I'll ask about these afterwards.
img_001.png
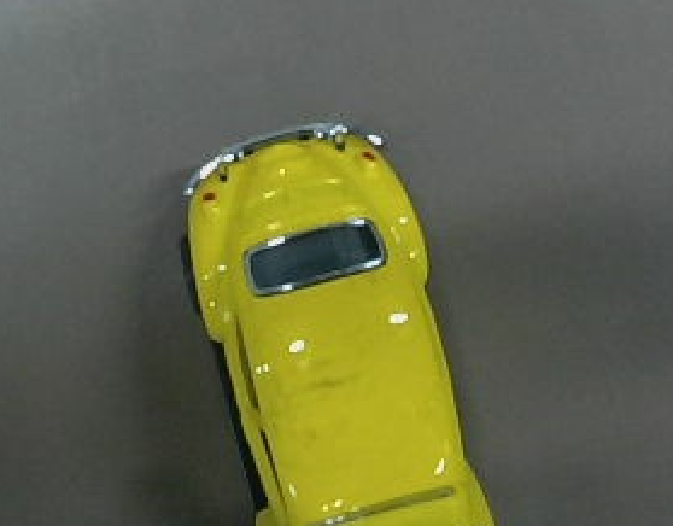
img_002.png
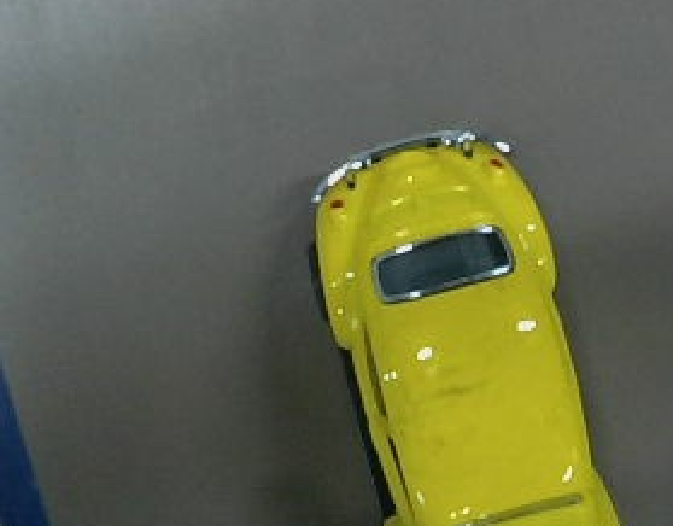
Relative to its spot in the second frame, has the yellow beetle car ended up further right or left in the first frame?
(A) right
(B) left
(B) left

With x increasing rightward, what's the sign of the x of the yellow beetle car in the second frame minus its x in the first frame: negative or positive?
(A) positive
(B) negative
(A) positive

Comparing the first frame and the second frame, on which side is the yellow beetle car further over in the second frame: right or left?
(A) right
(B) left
(A) right

